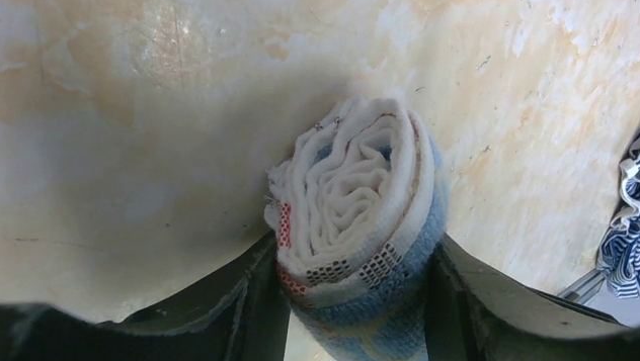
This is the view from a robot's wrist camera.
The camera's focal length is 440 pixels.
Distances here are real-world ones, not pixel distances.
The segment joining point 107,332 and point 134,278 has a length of 3.3 inches.
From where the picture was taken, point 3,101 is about 3.4 inches away.
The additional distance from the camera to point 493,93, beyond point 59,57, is 4.8 inches.
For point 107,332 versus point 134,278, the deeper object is point 134,278.
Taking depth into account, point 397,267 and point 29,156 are 3.3 inches apart.
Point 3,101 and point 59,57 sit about 0.5 inches from each other.
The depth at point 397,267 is 4.3 inches.
